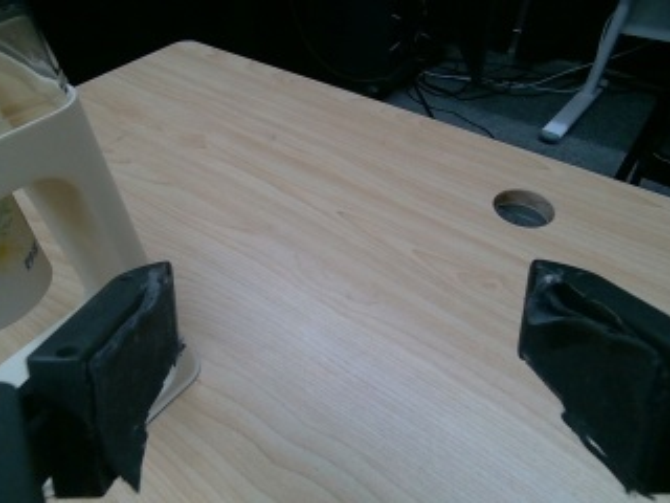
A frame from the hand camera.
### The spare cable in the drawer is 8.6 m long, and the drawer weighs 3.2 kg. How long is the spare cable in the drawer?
8.6 m

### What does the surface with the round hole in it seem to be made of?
It seems to be made of wood or a wood-effect laminate.

### So which is further, point [409, 265] or point [114, 374]?
point [409, 265]

### what is distance of point [654, 72] to the camera
I need it in cm. Just the number.
179.9

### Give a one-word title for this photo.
Tabletop

### 300 cm: is point [643, 114] farther than that from the camera? True or false?
False

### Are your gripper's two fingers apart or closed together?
They are apart, with a wide gap between them.

### Estimate depth: the spot at [63, 158]. I need it in cm. Just the number.
15.7

